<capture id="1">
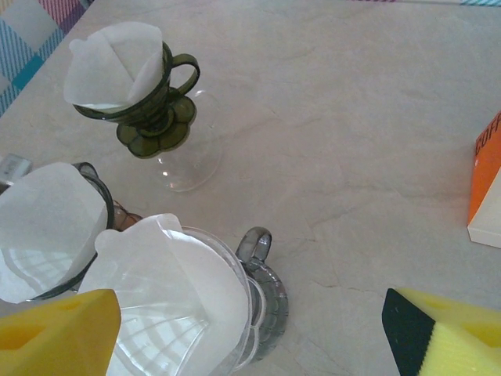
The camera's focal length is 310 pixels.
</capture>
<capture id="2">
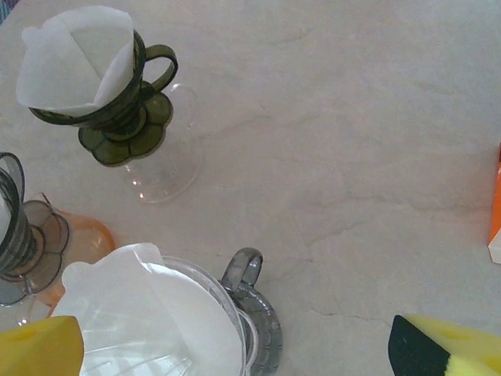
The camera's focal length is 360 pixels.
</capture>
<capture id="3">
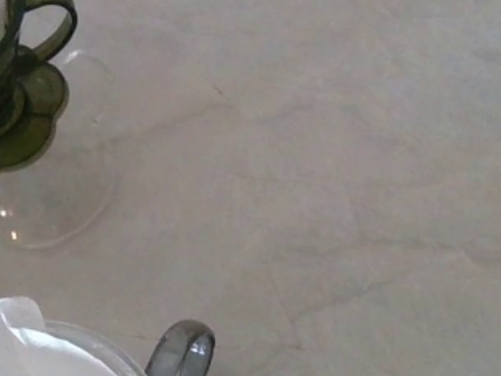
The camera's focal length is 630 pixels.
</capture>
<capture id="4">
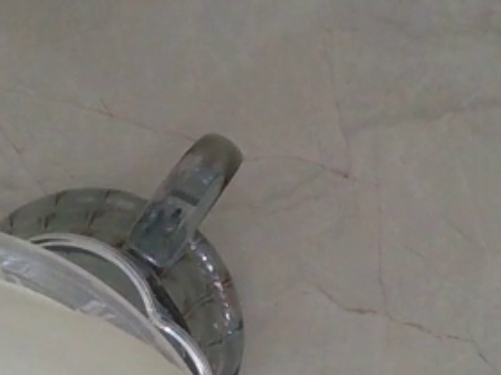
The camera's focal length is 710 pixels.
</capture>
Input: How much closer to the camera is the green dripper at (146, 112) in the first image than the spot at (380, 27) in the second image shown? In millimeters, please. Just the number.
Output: 187
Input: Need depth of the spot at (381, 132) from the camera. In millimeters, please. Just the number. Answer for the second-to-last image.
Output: 446
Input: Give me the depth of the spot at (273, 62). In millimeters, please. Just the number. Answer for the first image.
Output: 494
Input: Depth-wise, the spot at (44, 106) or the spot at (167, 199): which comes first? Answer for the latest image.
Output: spot at (167, 199)
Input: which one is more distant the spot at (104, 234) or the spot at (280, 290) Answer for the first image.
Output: spot at (280, 290)
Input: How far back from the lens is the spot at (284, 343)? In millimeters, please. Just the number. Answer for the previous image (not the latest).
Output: 379
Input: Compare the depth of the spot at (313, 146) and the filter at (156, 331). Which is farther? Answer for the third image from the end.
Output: spot at (313, 146)
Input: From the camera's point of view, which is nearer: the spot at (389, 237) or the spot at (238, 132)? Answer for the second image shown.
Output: spot at (389, 237)
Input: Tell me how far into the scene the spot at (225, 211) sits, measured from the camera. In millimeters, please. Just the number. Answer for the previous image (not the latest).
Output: 426
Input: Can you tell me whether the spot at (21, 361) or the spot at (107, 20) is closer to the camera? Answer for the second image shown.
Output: spot at (21, 361)
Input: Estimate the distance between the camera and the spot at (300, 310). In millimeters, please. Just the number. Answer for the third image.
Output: 388
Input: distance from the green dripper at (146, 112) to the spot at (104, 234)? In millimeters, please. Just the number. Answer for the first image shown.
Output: 141
